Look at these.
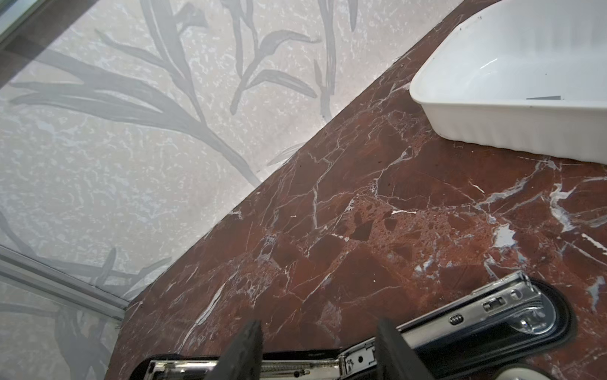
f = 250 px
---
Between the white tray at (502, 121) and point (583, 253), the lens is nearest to point (583, 253).
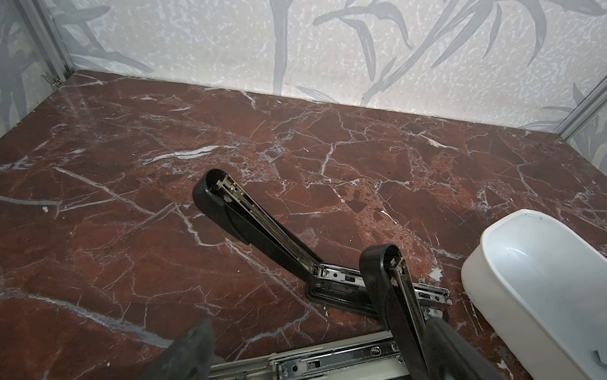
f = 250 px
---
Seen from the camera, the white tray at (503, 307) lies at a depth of 10 in.
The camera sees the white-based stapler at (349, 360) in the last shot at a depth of 8 in.
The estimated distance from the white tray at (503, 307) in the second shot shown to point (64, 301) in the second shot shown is 16 in.
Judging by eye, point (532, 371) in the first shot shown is 5 in from the camera.
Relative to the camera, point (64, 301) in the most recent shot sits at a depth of 9 in.
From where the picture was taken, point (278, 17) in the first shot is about 17 in away.
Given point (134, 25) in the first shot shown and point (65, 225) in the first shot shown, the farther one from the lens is point (65, 225) in the first shot shown.
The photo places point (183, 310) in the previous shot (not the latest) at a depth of 16 in.
